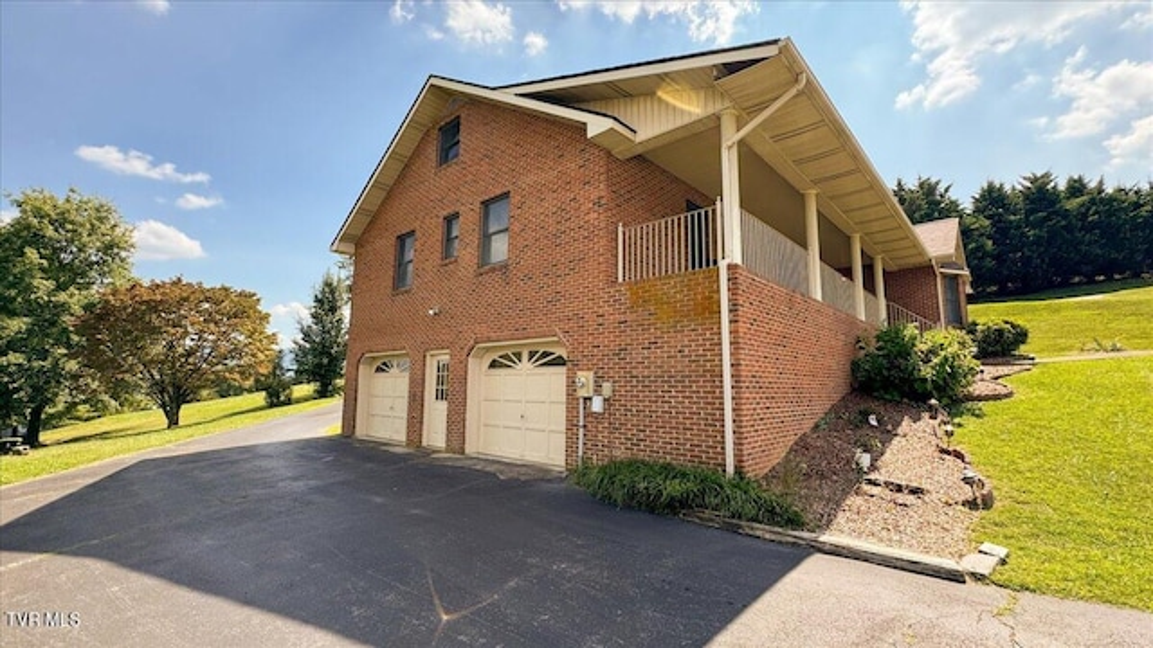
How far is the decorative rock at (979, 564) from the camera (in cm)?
428.5
